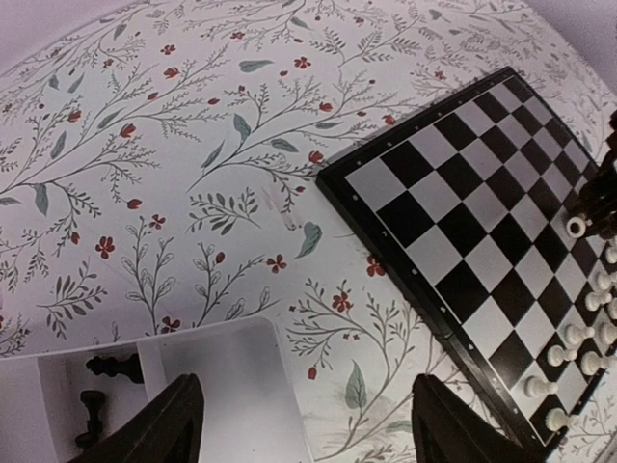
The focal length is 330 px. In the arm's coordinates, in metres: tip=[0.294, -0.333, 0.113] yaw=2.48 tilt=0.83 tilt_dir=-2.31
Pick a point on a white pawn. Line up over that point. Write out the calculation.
White pawn: at (536, 388)
Spot straight below the gripper: (292, 373)
Error right in the image ≈ 0.168 m
Error up in the image ≈ -0.027 m
Image right, in the arm's axes = (cos(yaw), sin(yaw)) = (cos(2.48), sin(2.48)) = (-0.789, 0.614)
Image up, in the arm's axes = (-sin(yaw), cos(yaw)) = (-0.614, -0.789)
Move = error right × image right + error up × image up = 0.168 × (-0.789, 0.614) + (-0.027) × (-0.614, -0.789) = (-0.116, 0.124) m
Goal = tip + move = (0.294, -0.333) + (-0.116, 0.124) = (0.178, -0.209) m
Distance to move = √((-0.116)² + 0.124²) = 0.170 m
Lined up already (within 0.02 m)? 0.170 ≥ 0.02, so no
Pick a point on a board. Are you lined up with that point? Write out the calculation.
Board: at (459, 198)
Spot straight below the gripper: (292, 373)
Error right in the image ≈ 0.121 m
Error up in the image ≈ 0.117 m
Image right, in the arm's axes = (cos(yaw), sin(yaw)) = (cos(2.48), sin(2.48)) = (-0.789, 0.614)
Image up, in the arm's axes = (-sin(yaw), cos(yaw)) = (-0.614, -0.789)
Move = error right × image right + error up × image up = 0.121 × (-0.789, 0.614) + 0.117 × (-0.614, -0.789) = (-0.167, -0.018) m
Goal = tip + move = (0.294, -0.333) + (-0.167, -0.018) = (0.127, -0.351) m
Distance to move = √((-0.167)² + (-0.018)²) = 0.168 m
Lined up (within 0.02 m)? 0.168 ≥ 0.02, so no
